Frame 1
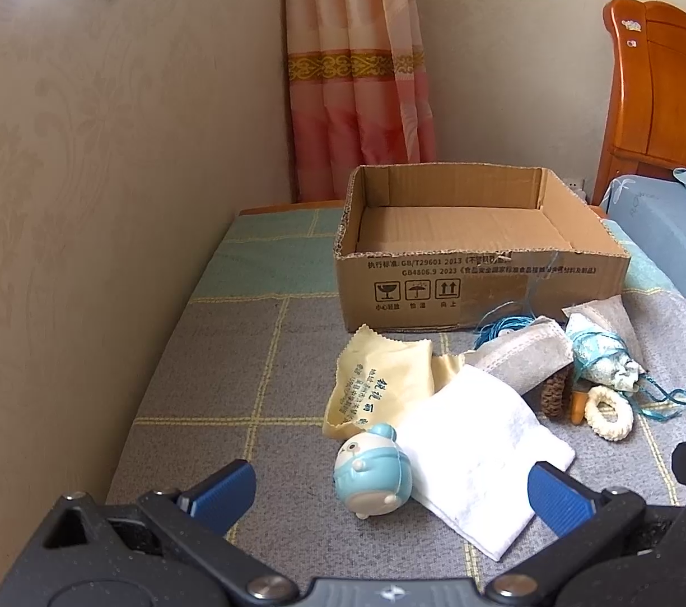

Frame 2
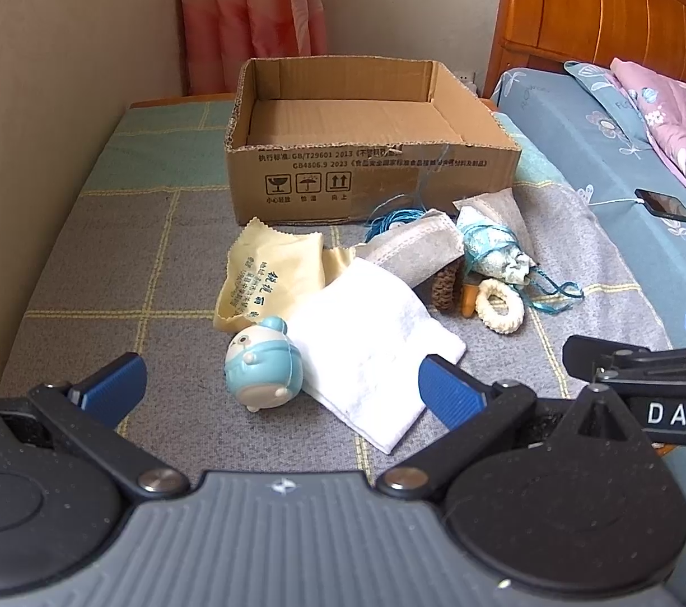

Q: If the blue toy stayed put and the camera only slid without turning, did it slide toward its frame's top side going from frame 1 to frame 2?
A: no
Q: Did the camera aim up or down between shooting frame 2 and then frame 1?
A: up
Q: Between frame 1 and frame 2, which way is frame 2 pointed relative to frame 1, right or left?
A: right
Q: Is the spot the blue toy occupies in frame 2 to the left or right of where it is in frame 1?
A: left
